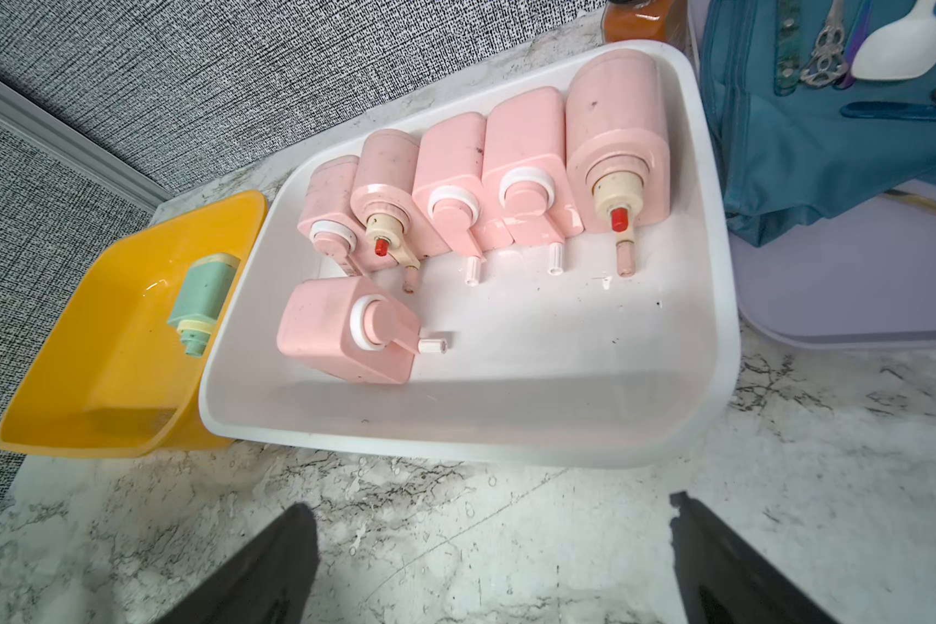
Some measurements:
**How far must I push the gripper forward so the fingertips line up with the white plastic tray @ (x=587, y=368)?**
13.8 cm

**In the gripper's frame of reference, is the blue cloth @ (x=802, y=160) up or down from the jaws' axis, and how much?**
7.0 cm up

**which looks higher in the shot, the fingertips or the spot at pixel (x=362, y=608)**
the fingertips

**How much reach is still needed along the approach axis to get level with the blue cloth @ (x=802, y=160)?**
15.3 cm

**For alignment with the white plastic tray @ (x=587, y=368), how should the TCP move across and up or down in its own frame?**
6.0 cm to the right; 4.5 cm down

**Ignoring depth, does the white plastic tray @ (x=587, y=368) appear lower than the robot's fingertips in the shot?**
no

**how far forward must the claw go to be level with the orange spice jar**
22.5 cm

